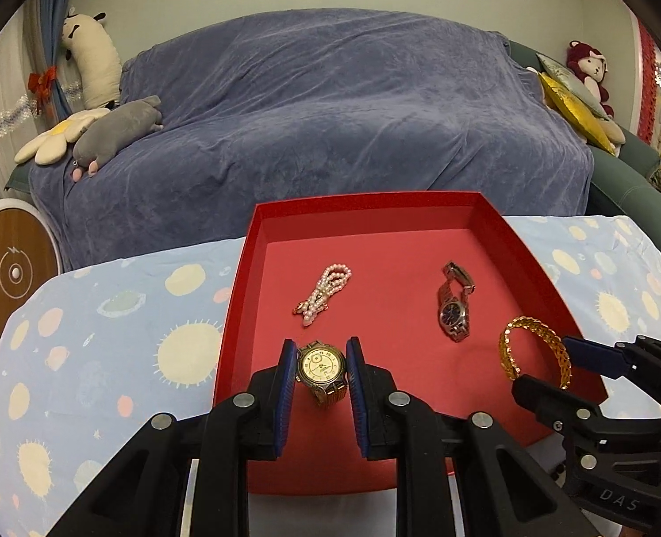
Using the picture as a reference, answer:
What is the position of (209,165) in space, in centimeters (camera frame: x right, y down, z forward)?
(-32.7, -28.4, 65.9)

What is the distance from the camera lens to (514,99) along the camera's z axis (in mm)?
838

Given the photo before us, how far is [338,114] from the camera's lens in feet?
2.286

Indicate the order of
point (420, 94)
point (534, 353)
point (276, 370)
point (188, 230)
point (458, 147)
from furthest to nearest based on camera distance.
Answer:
1. point (420, 94)
2. point (188, 230)
3. point (458, 147)
4. point (534, 353)
5. point (276, 370)

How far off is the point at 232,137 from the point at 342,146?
0.305 m

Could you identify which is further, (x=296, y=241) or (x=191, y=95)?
(x=191, y=95)

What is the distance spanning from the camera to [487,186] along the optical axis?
71.8 cm

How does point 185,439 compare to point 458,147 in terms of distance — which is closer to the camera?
point 185,439

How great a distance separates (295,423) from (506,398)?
0.494ft

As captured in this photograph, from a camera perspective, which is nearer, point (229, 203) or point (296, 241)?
point (296, 241)

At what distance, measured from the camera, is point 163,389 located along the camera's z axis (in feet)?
0.555

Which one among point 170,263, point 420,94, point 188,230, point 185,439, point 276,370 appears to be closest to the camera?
point 185,439

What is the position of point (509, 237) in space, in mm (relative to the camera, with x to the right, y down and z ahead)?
(167, -31, 217)

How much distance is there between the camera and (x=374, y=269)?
25.3 cm

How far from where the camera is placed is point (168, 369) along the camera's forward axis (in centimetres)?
18.3

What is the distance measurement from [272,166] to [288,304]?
55.0 centimetres

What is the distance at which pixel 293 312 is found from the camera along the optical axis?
8.59 inches

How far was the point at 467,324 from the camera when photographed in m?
0.190

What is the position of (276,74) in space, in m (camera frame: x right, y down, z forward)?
(-0.200, -0.752, 0.848)

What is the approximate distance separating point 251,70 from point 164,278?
39.26 inches

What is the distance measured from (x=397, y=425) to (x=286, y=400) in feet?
0.129

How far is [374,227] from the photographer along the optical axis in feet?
0.936

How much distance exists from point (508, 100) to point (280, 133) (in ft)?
3.276
